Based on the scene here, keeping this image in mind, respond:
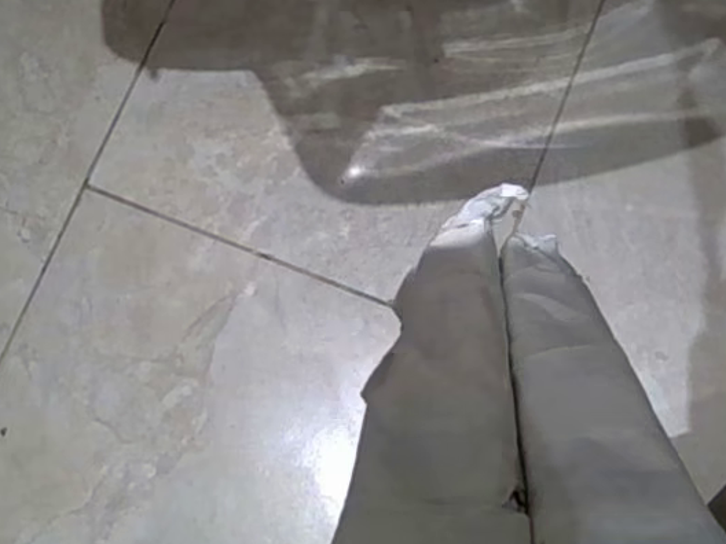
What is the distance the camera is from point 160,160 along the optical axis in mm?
742

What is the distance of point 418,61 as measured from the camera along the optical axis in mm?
749

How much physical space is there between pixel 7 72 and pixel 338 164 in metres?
0.286

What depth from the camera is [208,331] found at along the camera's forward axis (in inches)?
28.00

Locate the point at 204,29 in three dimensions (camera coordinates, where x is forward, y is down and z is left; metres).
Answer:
(0.764, -0.202, 0.132)

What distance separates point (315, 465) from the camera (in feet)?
2.251

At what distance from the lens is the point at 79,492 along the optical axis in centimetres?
69.1

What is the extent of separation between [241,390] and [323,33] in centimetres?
30.3

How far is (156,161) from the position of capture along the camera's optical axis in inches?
29.22

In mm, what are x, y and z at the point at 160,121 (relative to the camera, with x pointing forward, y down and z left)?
(749, -122, 165)

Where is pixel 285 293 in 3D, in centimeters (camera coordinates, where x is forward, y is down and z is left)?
(71.5, 1.8, 6.1)

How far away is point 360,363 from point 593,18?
13.70 inches

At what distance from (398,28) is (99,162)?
269 millimetres

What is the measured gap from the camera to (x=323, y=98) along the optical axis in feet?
2.450

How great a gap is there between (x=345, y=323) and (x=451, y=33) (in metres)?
0.259

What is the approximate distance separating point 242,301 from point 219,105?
166 millimetres

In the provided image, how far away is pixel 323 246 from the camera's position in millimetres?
721

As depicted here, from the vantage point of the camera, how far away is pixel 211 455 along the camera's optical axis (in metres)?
0.692
